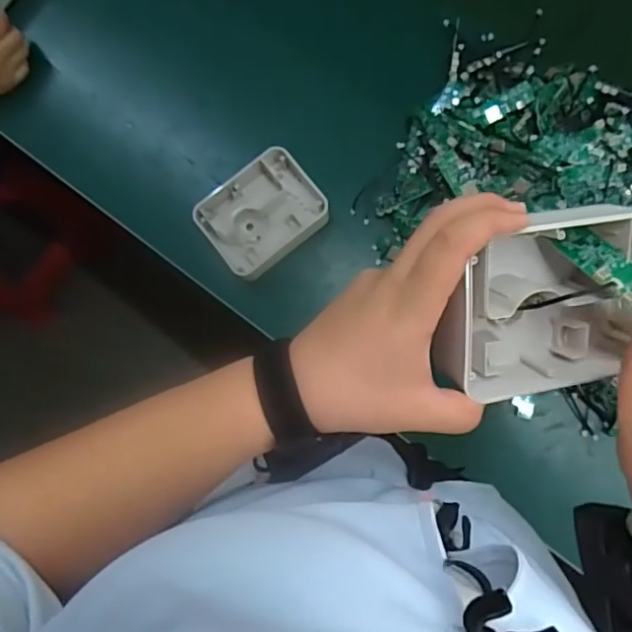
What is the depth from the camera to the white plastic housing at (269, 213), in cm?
63.5
